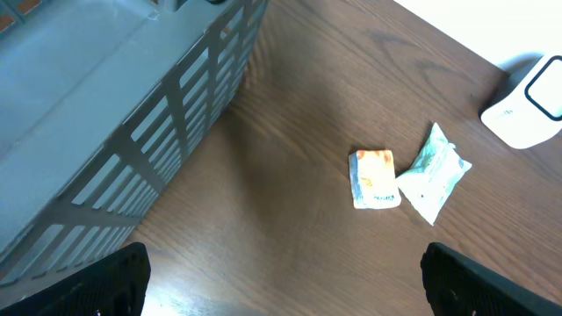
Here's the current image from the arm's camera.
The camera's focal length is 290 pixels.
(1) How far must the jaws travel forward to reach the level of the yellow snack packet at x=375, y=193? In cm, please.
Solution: 23.5 centimeters.
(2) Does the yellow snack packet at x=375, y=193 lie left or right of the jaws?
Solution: Right.
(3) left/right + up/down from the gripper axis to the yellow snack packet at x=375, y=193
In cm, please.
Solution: Right: 11.7 centimeters and down: 12.7 centimeters.
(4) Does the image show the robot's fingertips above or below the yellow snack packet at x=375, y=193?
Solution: Below.
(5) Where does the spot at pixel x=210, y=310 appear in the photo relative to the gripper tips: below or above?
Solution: Below.
